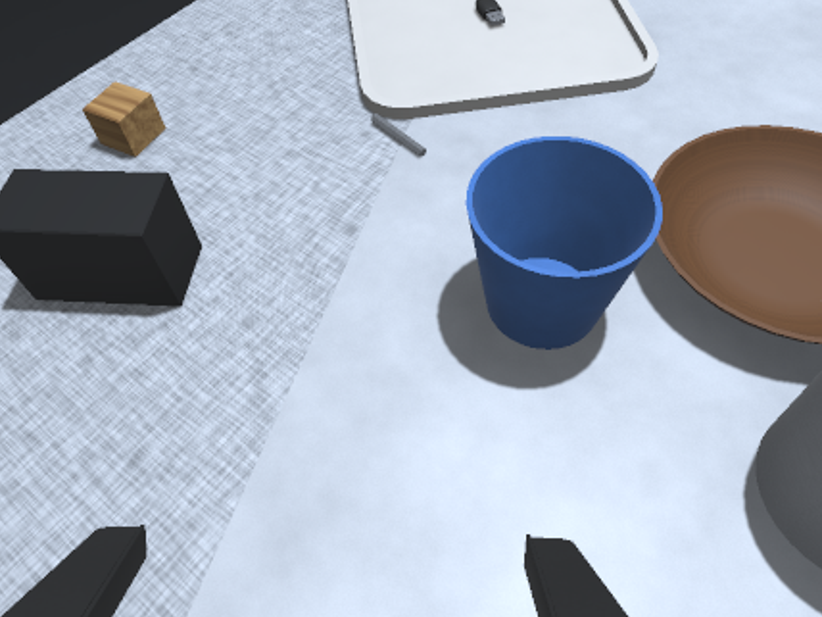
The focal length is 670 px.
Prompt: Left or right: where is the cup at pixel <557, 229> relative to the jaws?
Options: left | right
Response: right

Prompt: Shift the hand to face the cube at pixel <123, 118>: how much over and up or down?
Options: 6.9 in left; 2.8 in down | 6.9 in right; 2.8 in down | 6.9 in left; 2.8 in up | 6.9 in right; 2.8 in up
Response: 6.9 in left; 2.8 in up

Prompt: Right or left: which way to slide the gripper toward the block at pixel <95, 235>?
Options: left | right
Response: left

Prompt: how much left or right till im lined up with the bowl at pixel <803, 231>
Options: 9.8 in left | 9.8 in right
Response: 9.8 in right

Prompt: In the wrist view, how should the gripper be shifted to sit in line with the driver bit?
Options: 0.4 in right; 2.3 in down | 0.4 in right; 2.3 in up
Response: 0.4 in right; 2.3 in up

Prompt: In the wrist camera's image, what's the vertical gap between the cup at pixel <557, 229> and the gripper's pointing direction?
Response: 0.4 in up

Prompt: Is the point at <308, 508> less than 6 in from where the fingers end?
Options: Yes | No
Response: No

